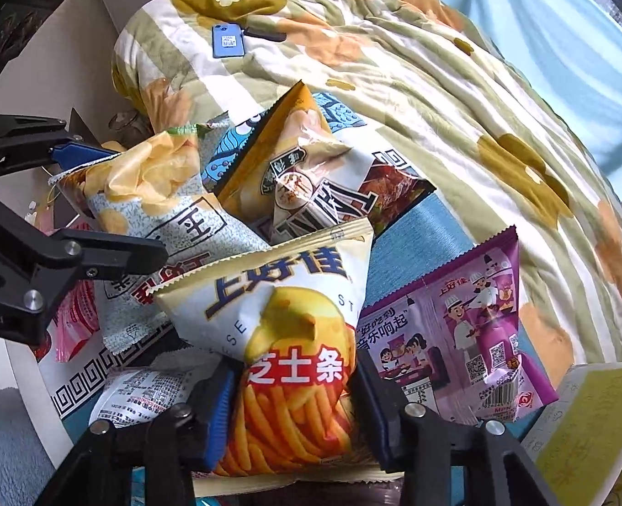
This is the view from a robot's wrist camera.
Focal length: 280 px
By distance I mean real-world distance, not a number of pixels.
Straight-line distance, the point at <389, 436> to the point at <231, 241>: 9.5 cm.
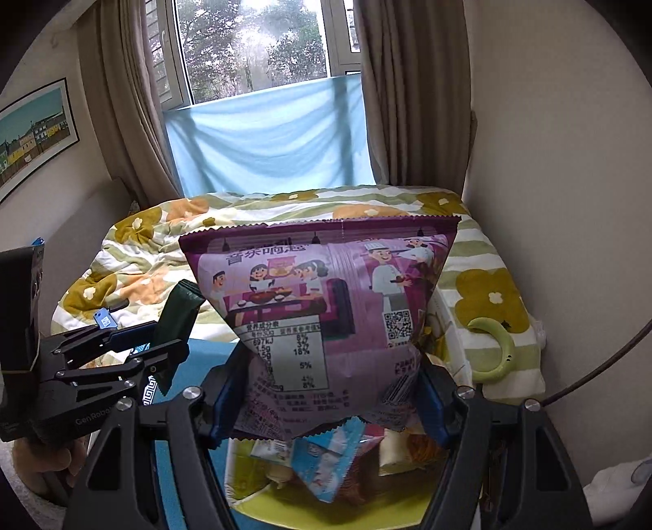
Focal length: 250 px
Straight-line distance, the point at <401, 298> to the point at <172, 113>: 168.9 cm.
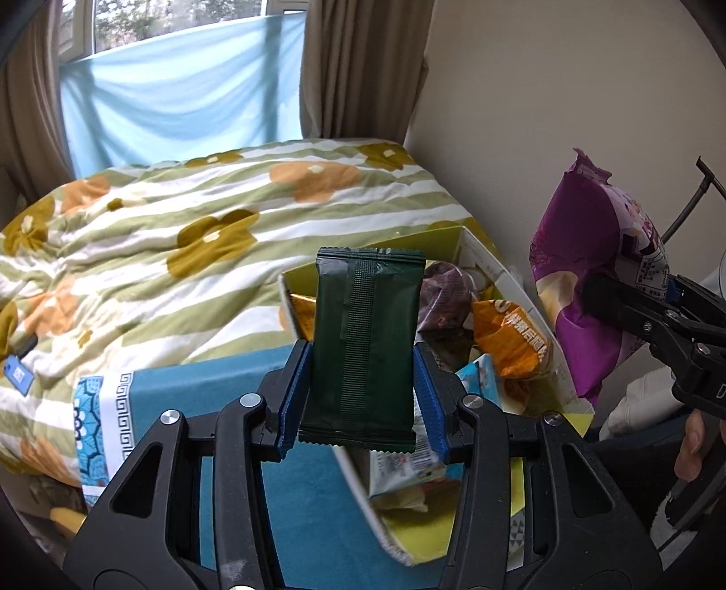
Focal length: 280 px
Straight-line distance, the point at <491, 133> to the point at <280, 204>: 74.0 cm.
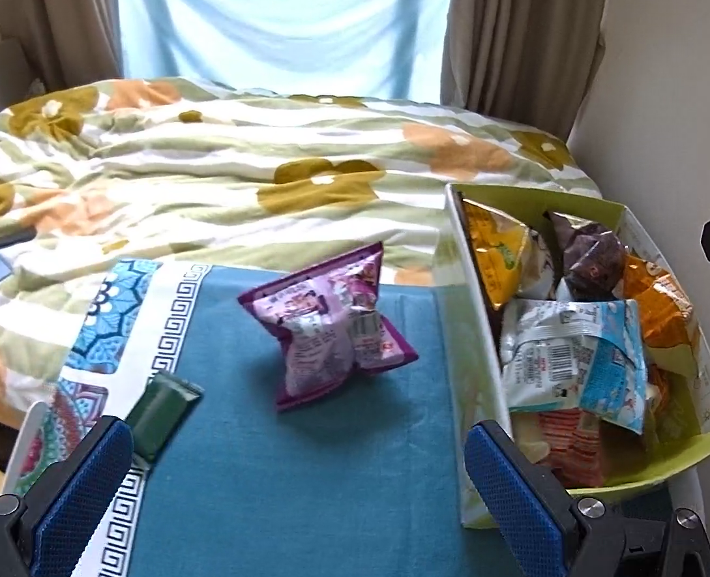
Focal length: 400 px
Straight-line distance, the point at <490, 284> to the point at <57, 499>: 31.6 cm.
